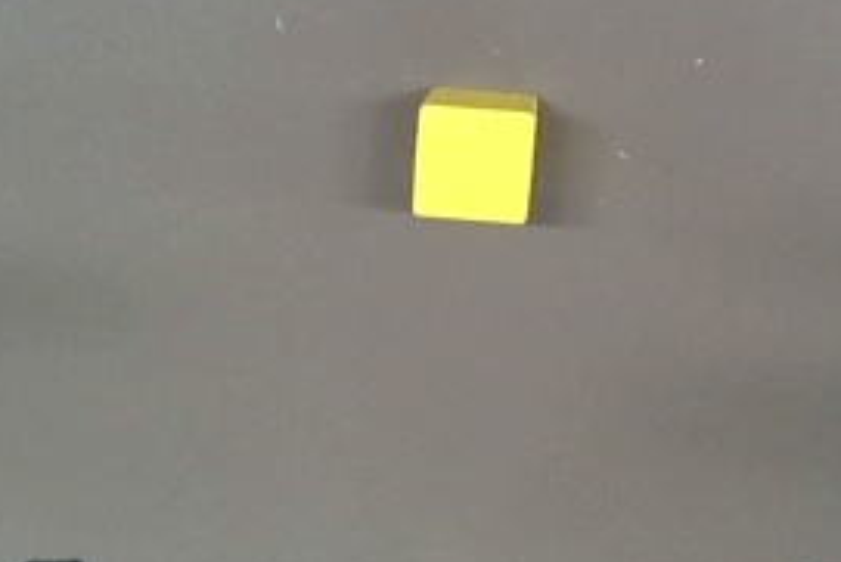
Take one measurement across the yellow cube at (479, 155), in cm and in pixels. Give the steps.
True span ≈ 4.9 cm
Endpoints: (418, 151), (532, 160)
Span in pixels = √((532 - 418)² + (160 - 151)²) = 114 px
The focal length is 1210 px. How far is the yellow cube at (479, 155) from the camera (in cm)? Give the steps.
Distance = focal length × true span / span in pixels = 1210 × 4.9 / 114 = 52.0 cm
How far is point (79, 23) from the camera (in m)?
0.55
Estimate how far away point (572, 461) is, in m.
0.60
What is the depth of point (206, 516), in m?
0.61
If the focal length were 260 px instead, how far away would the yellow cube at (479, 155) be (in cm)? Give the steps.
Distance = focal length × true span / span in pixels = 260 × 4.9 / 114 = 11.2 cm
